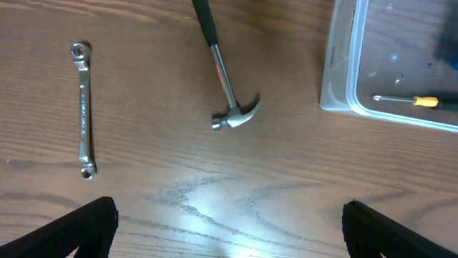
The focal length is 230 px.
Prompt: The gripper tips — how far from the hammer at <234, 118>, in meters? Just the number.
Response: 0.190

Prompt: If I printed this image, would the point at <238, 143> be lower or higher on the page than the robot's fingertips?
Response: higher

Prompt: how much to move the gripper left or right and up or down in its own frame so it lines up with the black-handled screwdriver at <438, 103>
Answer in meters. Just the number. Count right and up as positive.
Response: (0.257, -0.024)

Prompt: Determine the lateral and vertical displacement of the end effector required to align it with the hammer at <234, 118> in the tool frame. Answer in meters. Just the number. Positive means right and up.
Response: (0.005, -0.039)

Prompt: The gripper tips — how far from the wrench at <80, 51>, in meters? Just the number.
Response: 0.297

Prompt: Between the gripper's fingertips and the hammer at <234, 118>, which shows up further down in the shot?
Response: the gripper's fingertips

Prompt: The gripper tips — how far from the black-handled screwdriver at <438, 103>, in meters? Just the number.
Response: 0.325

